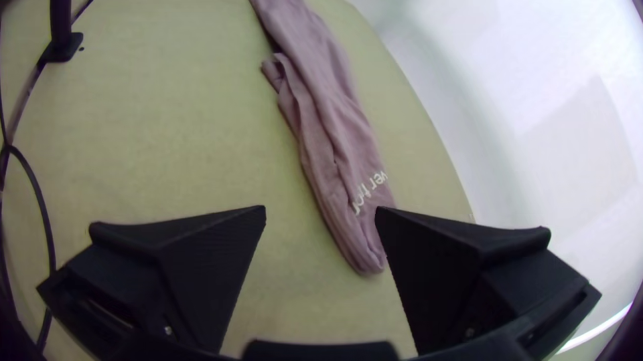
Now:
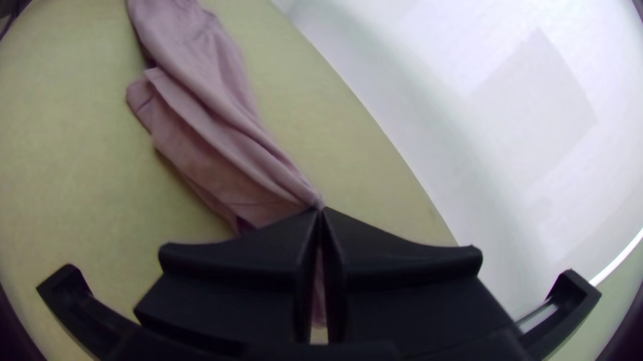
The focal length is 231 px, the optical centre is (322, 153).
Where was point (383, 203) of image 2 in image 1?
[441, 208]
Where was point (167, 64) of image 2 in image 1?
[303, 58]
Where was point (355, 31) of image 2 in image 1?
[435, 57]
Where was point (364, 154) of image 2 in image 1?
[432, 166]
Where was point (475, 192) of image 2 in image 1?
[512, 221]
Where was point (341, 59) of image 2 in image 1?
[419, 80]
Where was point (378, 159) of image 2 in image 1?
[441, 173]
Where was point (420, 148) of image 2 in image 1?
[474, 172]
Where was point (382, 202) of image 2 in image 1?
[440, 208]
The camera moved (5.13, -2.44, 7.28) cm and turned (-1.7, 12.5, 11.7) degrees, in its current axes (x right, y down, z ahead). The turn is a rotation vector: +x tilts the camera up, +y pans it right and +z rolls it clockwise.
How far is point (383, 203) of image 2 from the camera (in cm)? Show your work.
In image 1: (441, 208)
Lens distortion: too large to triangulate
Depth by eye ≈ 33.2 cm
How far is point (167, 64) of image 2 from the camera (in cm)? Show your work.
In image 1: (303, 58)
Lens distortion: too large to triangulate
Depth by eye ≈ 18.4 cm
